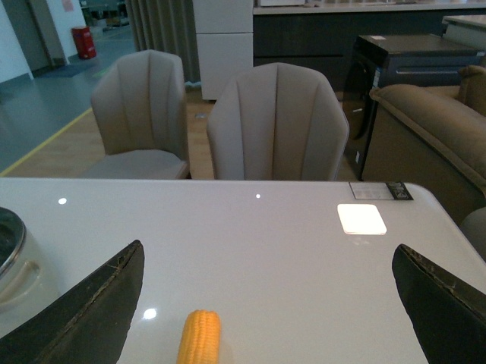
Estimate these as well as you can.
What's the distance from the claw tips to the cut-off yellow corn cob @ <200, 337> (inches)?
12.3 inches

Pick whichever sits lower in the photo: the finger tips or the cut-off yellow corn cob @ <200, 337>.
the cut-off yellow corn cob @ <200, 337>

